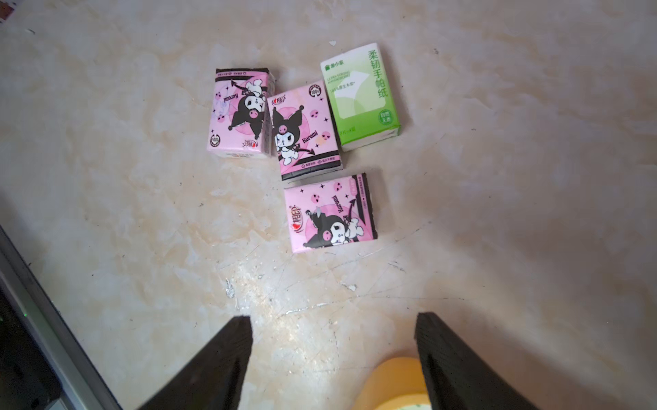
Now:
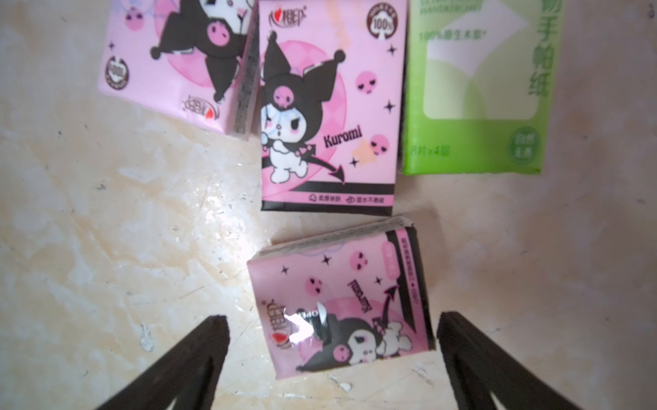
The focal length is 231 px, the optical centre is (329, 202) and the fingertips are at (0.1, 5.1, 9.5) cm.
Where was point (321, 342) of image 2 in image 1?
[317, 228]
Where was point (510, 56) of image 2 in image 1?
[367, 87]
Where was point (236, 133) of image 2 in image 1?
[265, 152]
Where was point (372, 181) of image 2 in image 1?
[326, 151]
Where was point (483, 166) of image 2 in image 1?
[371, 130]
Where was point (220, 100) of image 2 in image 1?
[257, 138]
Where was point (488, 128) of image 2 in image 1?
[367, 114]
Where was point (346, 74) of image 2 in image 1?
[305, 113]
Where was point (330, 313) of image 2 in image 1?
[322, 212]
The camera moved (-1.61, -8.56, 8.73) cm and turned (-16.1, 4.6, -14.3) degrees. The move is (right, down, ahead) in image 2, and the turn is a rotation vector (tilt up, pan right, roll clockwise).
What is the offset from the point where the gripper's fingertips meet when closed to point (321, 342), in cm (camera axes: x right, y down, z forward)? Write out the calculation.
Same point in image 1: (317, 228)
Lens distortion: small
With the camera's turn undone = (317, 228) rotated by (16.1, -4.6, 14.3) degrees = (300, 157)
Shift in y = 157 − 342 = -185 px
Pixels from centre = 157 − 202 = -45 px
Depth = (focal length × move down − pixels from centre × move ahead) / shift = (231 × (-8.56) − (-45) × 8.73) / (-185) = (-1977.36 − (-392.85)) / (-185) = -1584.51 / (-185) = 8.6 cm
Right of the camera ≈ -0.3 cm
Down from the camera ≈ 4.9 cm
From the fingertips = (right, down, depth) − fingertips = (-0.3, 4.9, 8.6) − (0.1, 5.1, 9.5) = (-0.4, -0.2, -0.9) cm
Between the fingers? yes
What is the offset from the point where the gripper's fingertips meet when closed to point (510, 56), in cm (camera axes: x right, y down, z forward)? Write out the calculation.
Same point in image 1: (367, 87)
Lens distortion: small
With the camera's turn undone = (367, 87) rotated by (16.1, -4.6, 14.3) degrees = (395, 8)
Shift in x = 395 − 510 = -115 px
Pixels from centre = 395 − 329 = 66 px
Depth = (focal length × move right − pixels from centre × move ahead) / shift = (231 × (-1.61) − 66 × 8.73) / (-115) = (-371.91 − 576.18) / (-115) = -948.09 / (-115) = 8.2 cm
Right of the camera ≈ 6.5 cm
Down from the camera ≈ -4.9 cm
From the fingertips = (right, down, depth) − fingertips = (6.5, -4.9, 8.2) − (0.1, 5.1, 9.5) = (6.4, -10.0, -1.3) cm
Between the fingers? no
